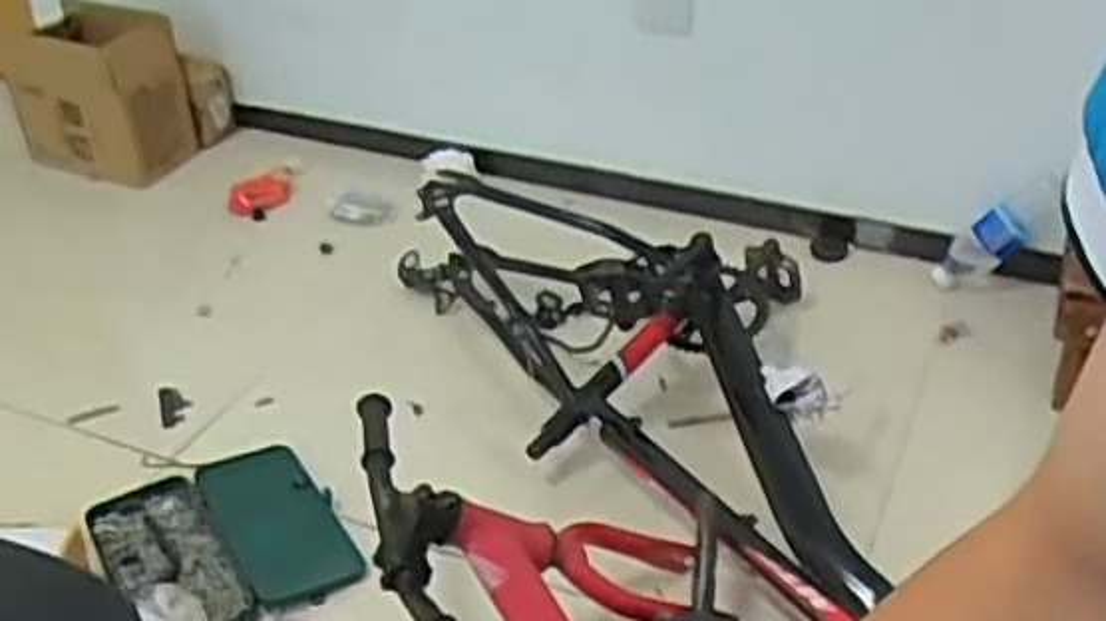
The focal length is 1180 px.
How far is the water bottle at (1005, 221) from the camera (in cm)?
164.0
